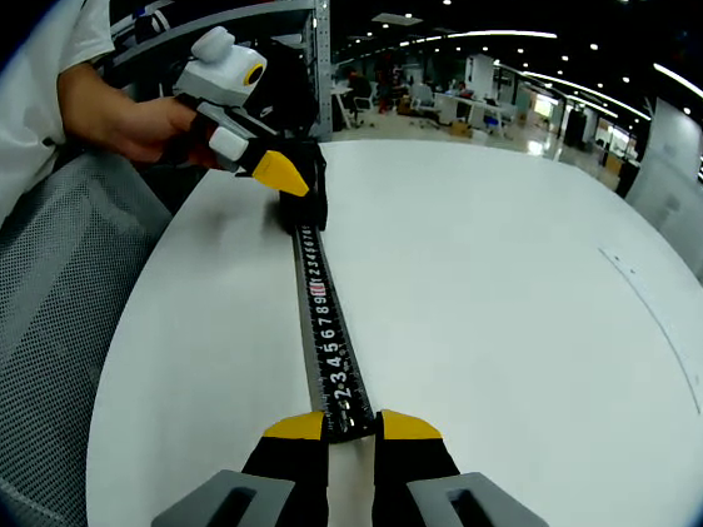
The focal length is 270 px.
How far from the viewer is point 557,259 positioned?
0.732ft

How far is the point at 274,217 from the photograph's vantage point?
0.984 ft

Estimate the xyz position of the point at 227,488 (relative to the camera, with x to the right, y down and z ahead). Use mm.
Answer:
(-32, 56, 43)

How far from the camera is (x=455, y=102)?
150.89 inches

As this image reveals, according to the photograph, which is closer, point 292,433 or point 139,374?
point 292,433

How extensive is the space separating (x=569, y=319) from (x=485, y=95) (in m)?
5.71

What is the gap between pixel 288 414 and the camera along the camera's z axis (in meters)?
0.12

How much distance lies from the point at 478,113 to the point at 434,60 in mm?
1605

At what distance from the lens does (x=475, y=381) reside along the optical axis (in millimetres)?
135

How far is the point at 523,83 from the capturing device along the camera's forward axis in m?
3.60

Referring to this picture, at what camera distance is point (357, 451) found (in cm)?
11.0

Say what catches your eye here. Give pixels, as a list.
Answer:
- grey mesh chair (36, 373)

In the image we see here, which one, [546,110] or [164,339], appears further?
[546,110]

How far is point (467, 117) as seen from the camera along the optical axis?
389.1 cm

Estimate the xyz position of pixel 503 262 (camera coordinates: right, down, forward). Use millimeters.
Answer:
(145, -3, 223)

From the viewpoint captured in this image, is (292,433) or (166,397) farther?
(166,397)

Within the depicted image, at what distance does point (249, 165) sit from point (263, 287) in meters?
0.11

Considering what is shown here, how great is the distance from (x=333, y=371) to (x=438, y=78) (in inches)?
237.95
